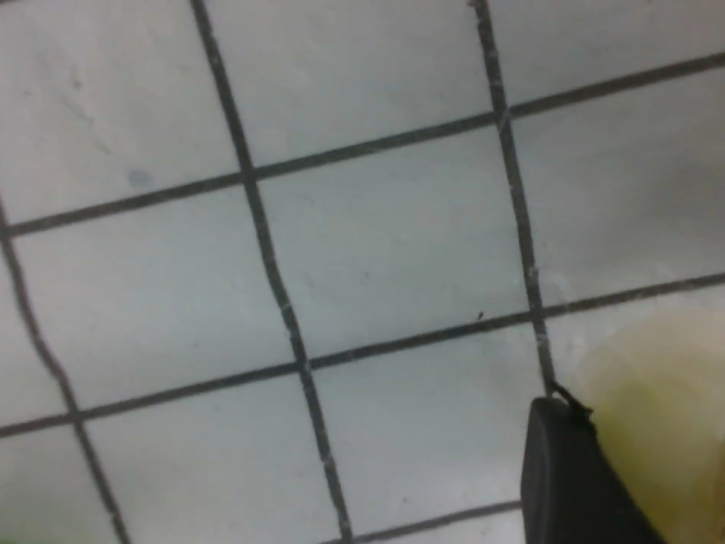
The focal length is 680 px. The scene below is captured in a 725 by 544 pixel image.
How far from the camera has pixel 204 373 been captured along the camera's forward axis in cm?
14.0

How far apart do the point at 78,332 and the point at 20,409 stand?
0.069 feet

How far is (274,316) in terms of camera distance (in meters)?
0.137

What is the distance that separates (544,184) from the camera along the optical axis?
0.415ft

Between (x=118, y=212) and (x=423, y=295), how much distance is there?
61 millimetres

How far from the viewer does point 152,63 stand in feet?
0.428

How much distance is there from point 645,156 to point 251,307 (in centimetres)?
8.1

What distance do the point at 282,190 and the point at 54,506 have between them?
8.4 centimetres

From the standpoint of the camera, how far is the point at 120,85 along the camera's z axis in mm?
131

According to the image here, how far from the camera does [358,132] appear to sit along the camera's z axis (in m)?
0.130

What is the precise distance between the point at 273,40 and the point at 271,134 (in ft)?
0.056

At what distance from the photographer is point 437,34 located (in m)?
0.126

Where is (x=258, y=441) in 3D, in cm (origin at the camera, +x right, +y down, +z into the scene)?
(-2.2, 3.5, 14.3)

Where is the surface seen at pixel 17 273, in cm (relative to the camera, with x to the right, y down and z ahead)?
(-6.7, 0.0, 13.6)

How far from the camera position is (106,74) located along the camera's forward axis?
131 mm

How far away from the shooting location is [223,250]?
0.135 metres

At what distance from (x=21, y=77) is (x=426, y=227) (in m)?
0.081

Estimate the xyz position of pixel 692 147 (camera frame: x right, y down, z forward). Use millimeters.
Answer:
(61, -23, 125)
